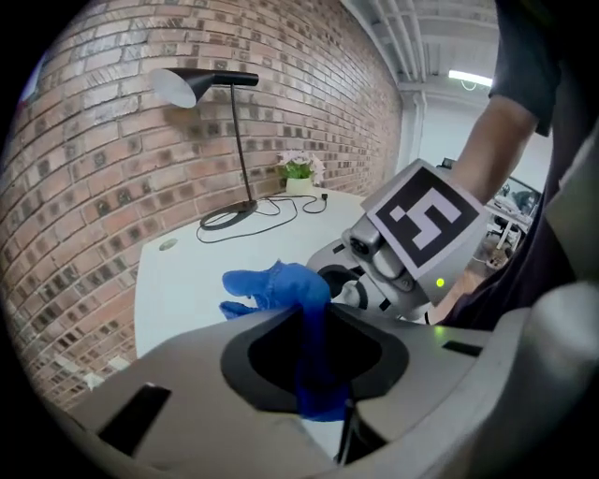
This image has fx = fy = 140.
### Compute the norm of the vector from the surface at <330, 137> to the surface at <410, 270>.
0.961 m

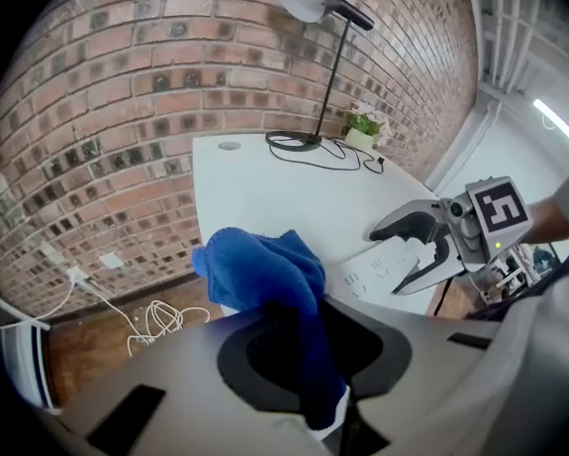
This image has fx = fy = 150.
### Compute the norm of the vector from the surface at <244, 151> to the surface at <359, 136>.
0.485 m

